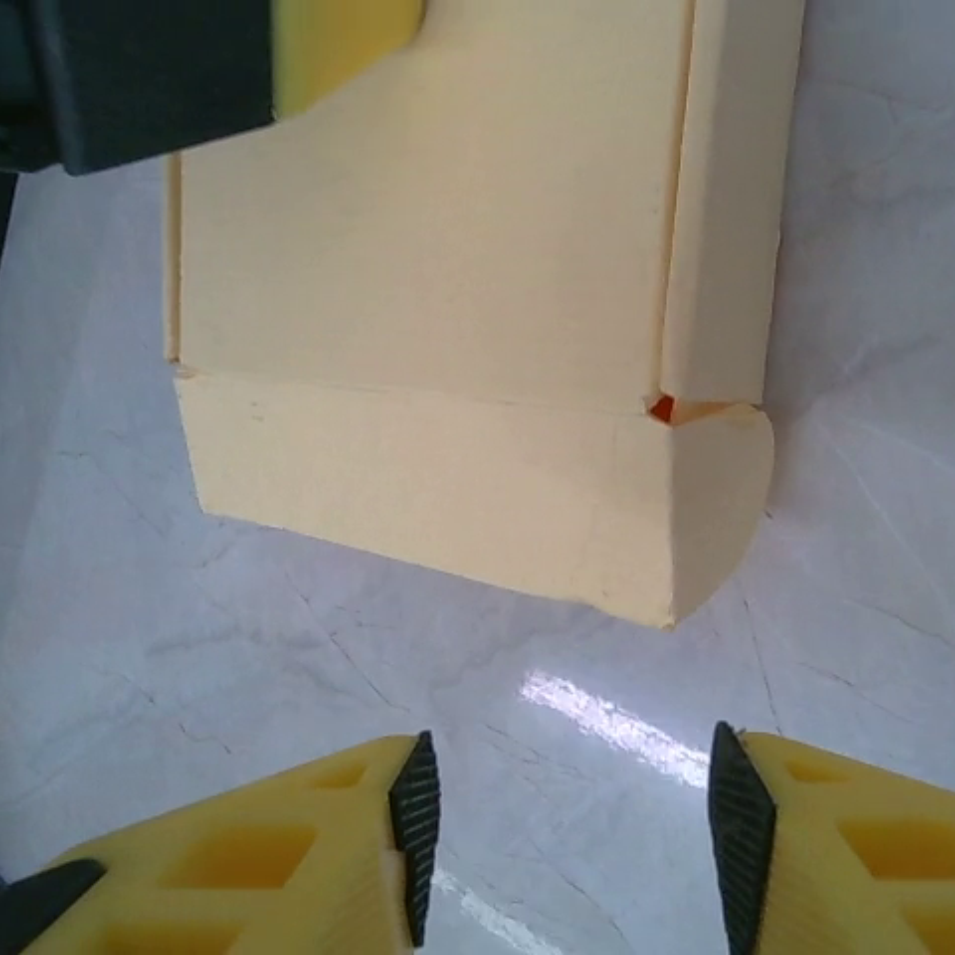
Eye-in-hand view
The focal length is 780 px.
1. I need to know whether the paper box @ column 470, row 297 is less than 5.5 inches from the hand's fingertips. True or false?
true
